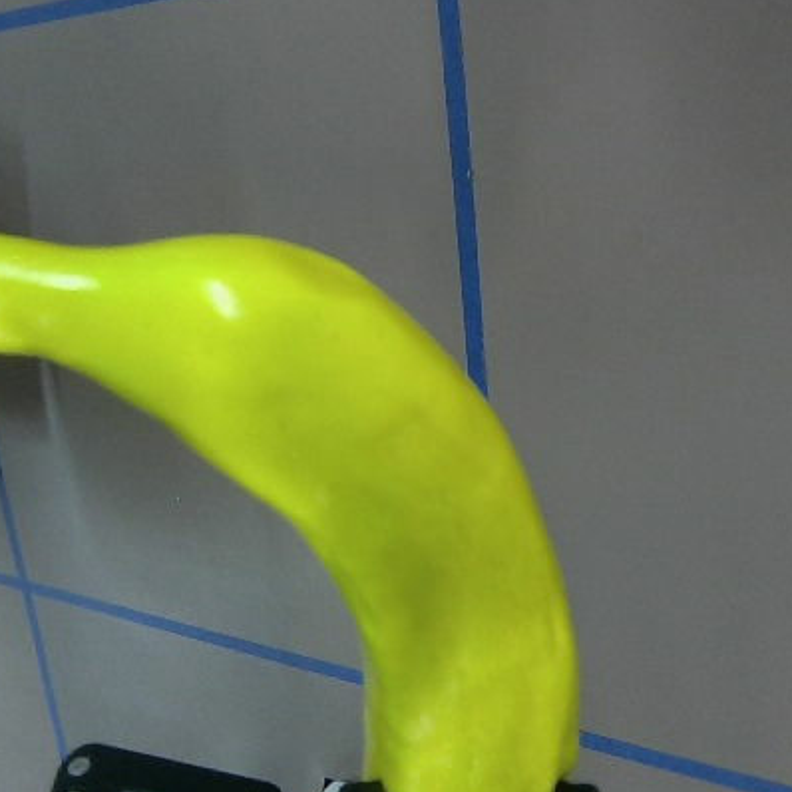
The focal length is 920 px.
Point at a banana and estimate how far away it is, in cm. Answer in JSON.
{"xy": [257, 347], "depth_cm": 12.0}
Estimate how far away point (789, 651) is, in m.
0.410
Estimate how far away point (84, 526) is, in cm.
64.7
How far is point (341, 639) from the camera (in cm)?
55.1
